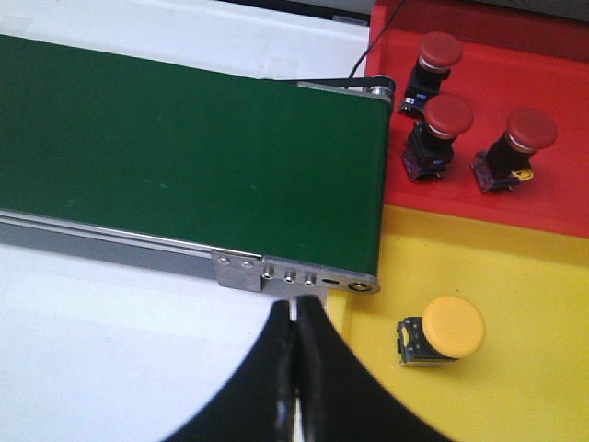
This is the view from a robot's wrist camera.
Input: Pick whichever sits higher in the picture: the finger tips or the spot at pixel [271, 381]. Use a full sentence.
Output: The finger tips are higher in the picture.
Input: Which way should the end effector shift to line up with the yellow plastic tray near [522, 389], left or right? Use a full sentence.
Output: The lateral correction needed for the yellow plastic tray near [522, 389] is to the right.
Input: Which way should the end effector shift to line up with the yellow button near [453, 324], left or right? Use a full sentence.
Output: The lateral correction needed for the yellow button near [453, 324] is to the right.
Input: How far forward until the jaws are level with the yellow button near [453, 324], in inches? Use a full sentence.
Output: In the gripper's forward direction, the gap from the tips to the yellow button near [453, 324] measures 5.4 inches.
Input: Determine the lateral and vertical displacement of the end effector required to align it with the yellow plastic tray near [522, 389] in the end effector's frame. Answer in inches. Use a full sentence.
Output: In the gripper frame, pointing the fingers straight at the yellow plastic tray near [522, 389] calls for a shift of 6.5 inches right and 6.7 inches down.
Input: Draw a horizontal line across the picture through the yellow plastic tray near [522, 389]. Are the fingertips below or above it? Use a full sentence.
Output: In the picture, the fingertips are above the yellow plastic tray near [522, 389].
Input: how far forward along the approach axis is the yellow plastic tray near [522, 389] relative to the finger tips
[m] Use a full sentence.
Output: The gripper's remaining advance to be level with the yellow plastic tray near [522, 389] is 0.172 meters.
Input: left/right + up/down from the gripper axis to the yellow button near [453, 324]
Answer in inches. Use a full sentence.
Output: The sideways and vertical offset from the gripper's axis to the yellow button near [453, 324] is 3.7 inches right and 3.6 inches down.
